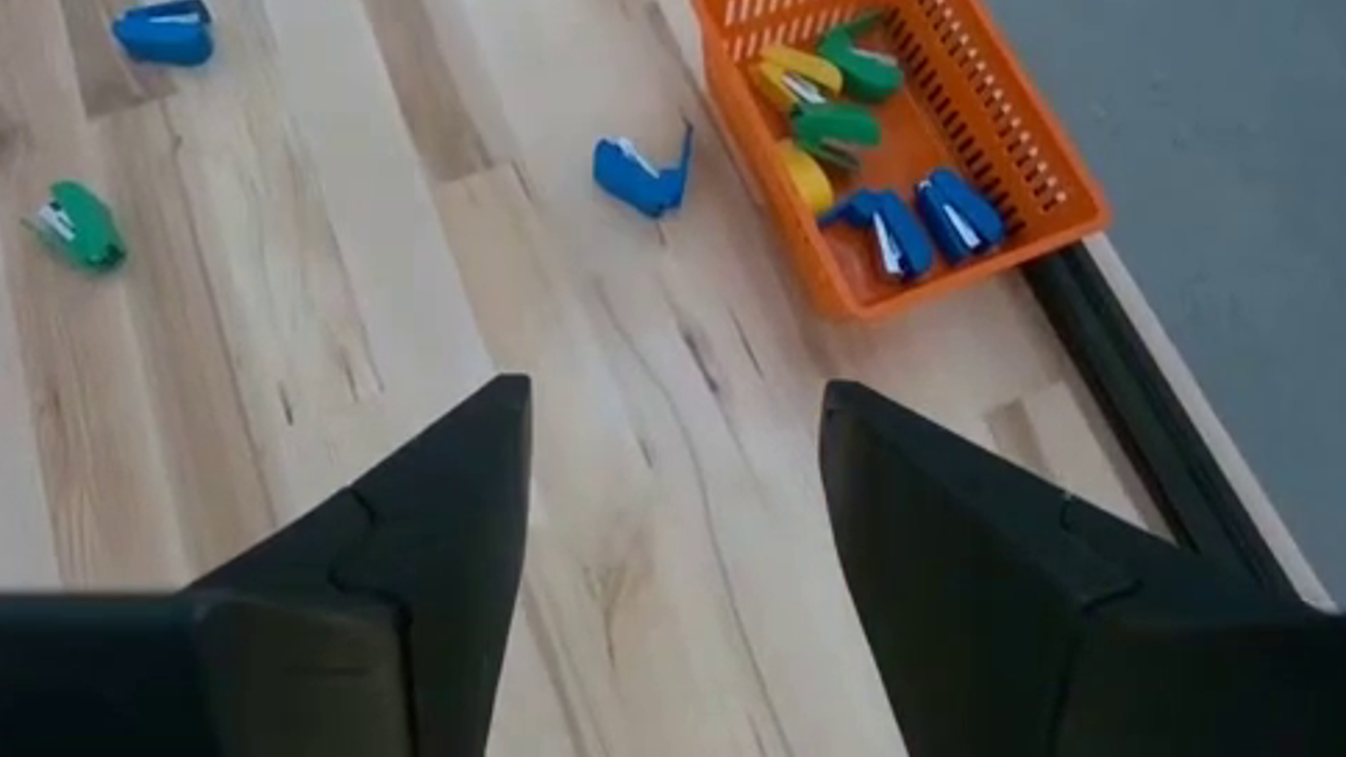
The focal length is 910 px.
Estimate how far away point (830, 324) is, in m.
0.375
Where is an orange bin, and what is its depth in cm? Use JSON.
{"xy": [966, 118], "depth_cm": 38.9}
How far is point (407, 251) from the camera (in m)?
0.382
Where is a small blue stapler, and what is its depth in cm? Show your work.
Location: (162, 32)
Opposite edges: (118, 39), (207, 30)
Span in the image = sqrt((207 - 118)^2 + (39 - 30)^2) = 89 px
True span ≈ 3.8 cm
Distance from the camera = focal length * true span / span in the image = 910 * 3.8 / 89 = 38.9 cm
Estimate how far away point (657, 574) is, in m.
0.341
